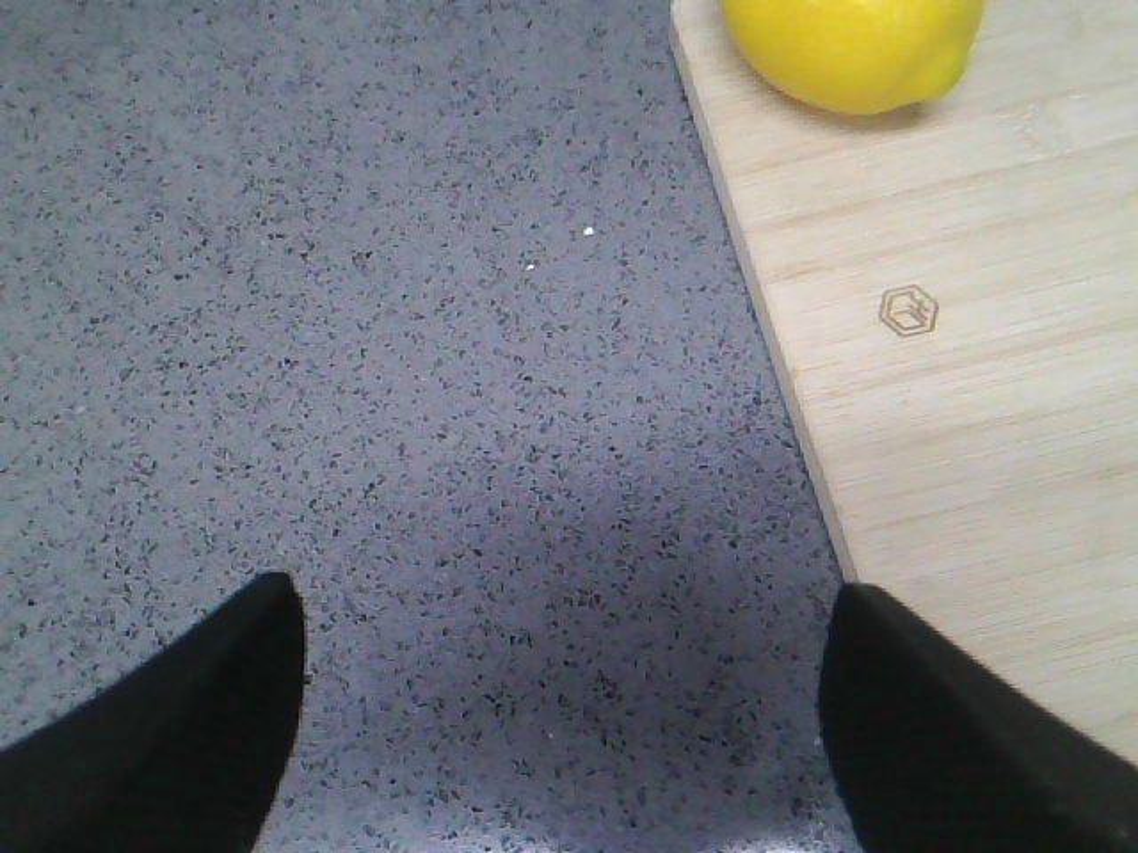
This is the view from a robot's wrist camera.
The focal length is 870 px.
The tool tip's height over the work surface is 14.7 cm.
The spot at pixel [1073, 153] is 1.9 cm above the work surface.
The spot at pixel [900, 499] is 1.8 cm above the work surface.
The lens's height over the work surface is 26.7 cm.
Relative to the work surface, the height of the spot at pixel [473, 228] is 0.0 cm.
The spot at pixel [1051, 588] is 1.8 cm above the work surface.
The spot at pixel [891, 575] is 1.8 cm above the work surface.
